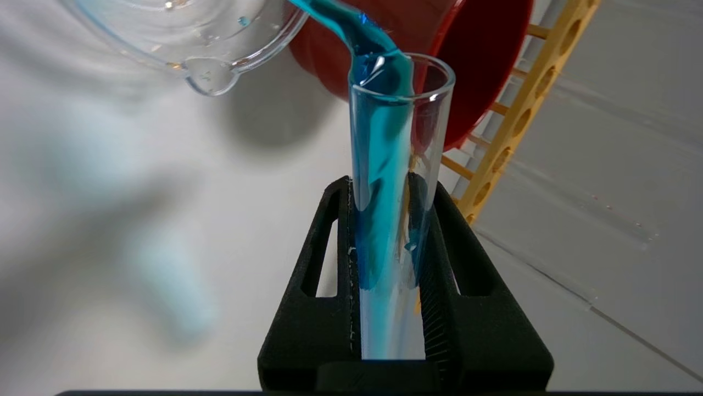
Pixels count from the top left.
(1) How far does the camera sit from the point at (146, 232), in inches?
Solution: The depth is 7.1 in.
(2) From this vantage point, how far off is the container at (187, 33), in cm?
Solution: The container at (187, 33) sits about 14.5 cm away.
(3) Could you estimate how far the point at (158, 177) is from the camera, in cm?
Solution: It's about 16.9 cm away.
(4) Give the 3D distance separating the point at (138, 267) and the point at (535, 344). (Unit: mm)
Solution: It comes to 188 mm.
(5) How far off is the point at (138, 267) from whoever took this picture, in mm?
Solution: It's about 187 mm away.
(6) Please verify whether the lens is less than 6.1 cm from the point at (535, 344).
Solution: no
